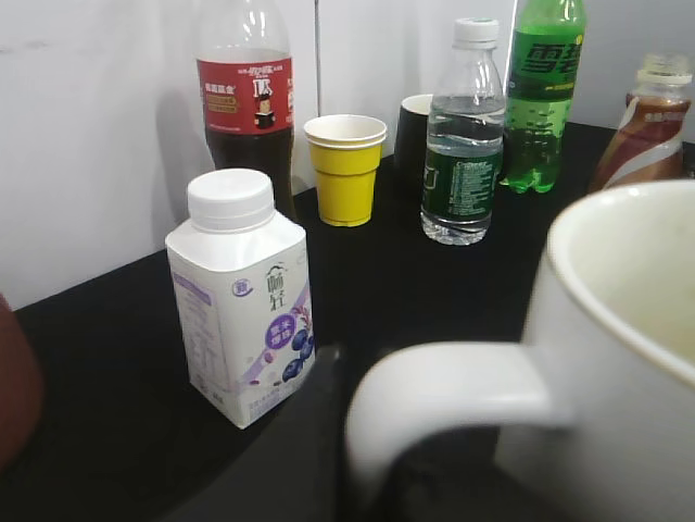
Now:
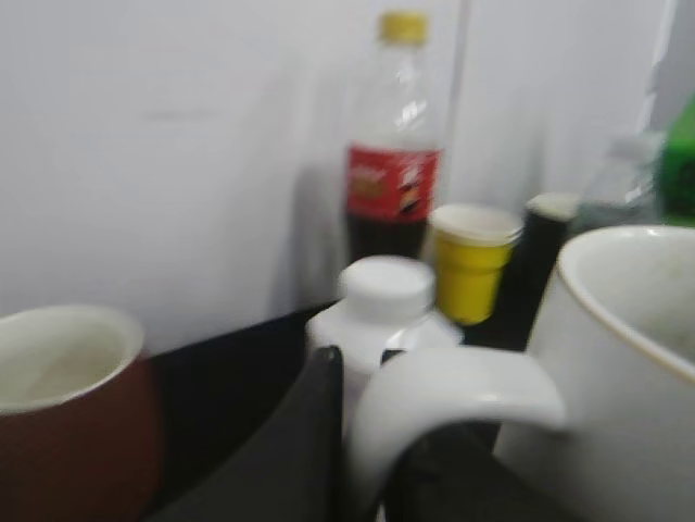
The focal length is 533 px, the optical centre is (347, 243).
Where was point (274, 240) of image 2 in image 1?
[144, 170]
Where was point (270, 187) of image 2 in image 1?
[127, 115]
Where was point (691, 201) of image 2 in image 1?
[542, 83]
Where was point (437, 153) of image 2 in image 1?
[287, 61]
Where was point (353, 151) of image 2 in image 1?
[200, 68]
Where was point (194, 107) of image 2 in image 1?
[20, 38]
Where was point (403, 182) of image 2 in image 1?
[256, 94]
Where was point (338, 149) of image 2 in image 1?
[195, 68]
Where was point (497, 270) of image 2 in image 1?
[370, 172]
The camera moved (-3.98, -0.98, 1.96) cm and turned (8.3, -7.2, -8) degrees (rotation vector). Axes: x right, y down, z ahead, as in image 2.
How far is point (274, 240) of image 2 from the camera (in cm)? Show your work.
Same point in image 1: (144, 170)
Lens distortion: small
With the camera's turn undone = (144, 170) rotated by (-8.3, 7.2, 8) degrees = (226, 227)
Shift in x = 226 - 274 = -48 px
Pixels from centre = 226 - 347 = -121 px
Depth = (focal length * move right - pixels from centre * move ahead) / shift = (533 * (-3.98) - (-121) * 1.96) / (-48) = (-2121.34 - (-237.16)) / (-48) = -1884.18 / (-48) = 39.3 cm
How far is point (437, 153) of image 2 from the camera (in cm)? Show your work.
Same point in image 1: (287, 61)
Lens distortion: small
With the camera's turn undone = (287, 61) rotated by (-8.3, 7.2, 8) degrees = (375, 142)
Shift in x = 375 - 437 = -62 px
Pixels from centre = 375 - 347 = 28 px
Depth = (focal length * move right - pixels from centre * move ahead) / shift = (533 * (-3.98) - 28 * 1.96) / (-62) = (-2121.34 - 54.88) / (-62) = -2176.22 / (-62) = 35.1 cm
